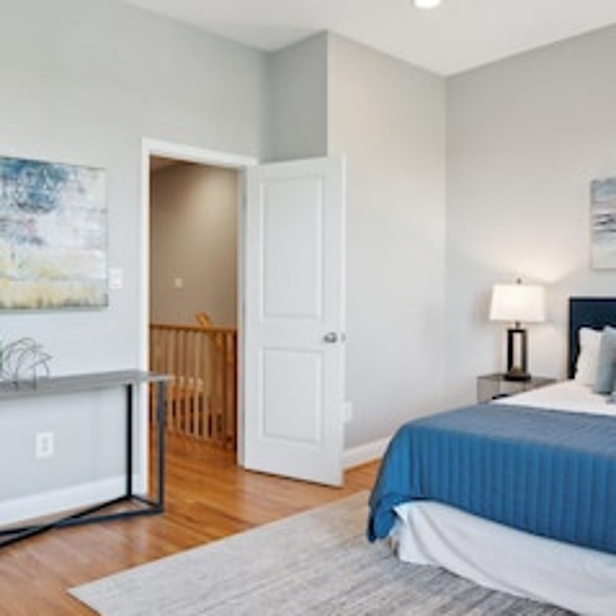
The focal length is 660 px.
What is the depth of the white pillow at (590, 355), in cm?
413.7
